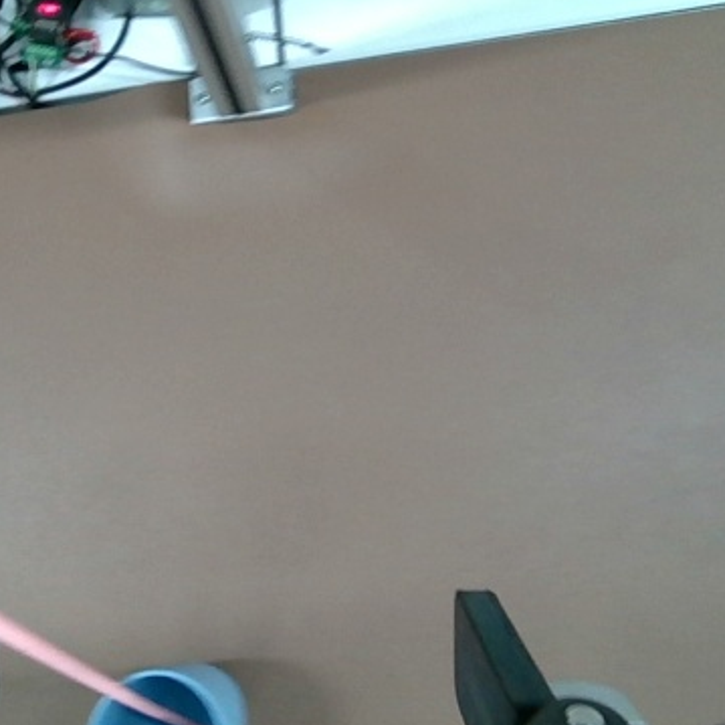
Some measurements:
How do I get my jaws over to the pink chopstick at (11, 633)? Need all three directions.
The pink chopstick at (11, 633) is 0.123 meters left, 0.125 meters down and 0.221 meters forward.
